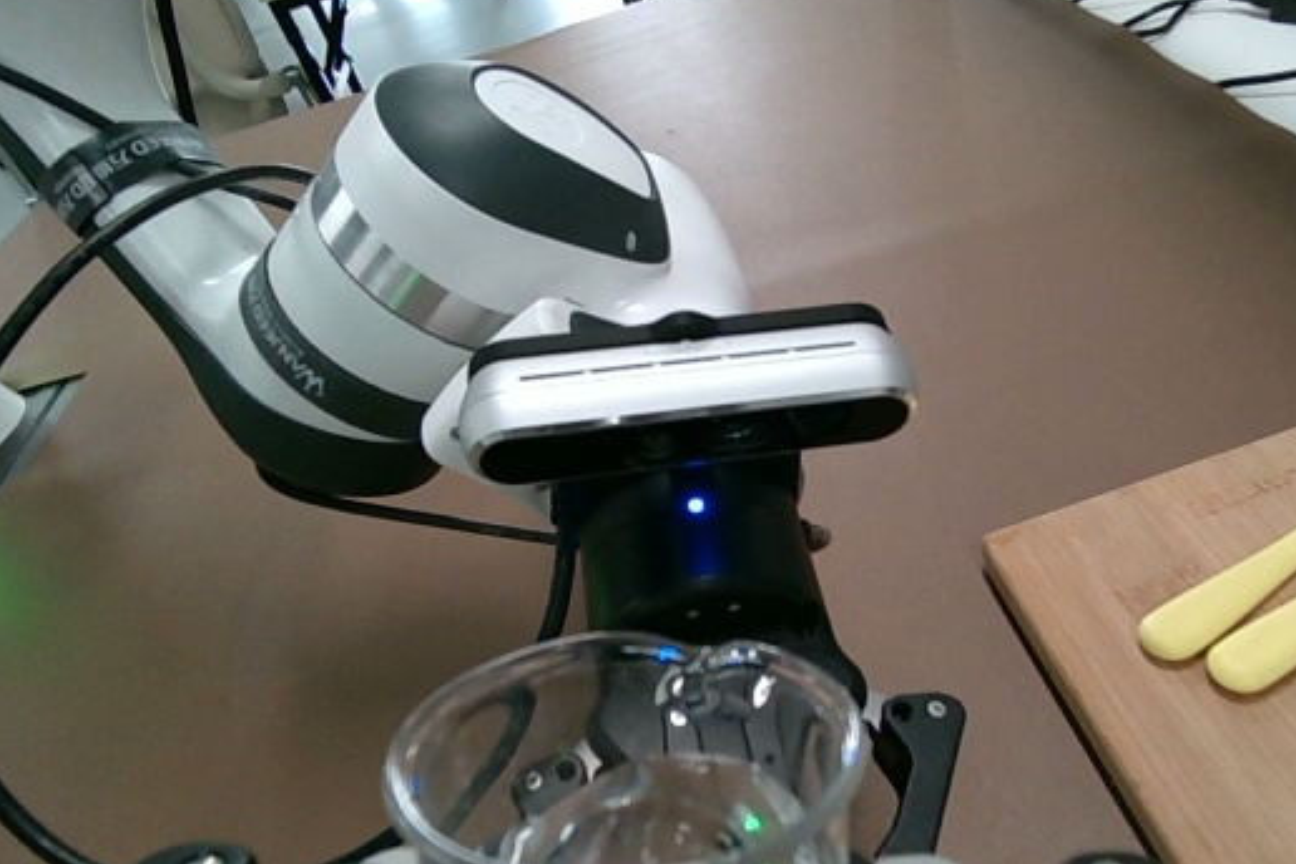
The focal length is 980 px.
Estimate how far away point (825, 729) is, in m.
0.137
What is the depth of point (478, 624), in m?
0.477
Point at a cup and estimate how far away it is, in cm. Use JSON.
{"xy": [621, 802], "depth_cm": 14.7}
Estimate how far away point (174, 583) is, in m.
0.558
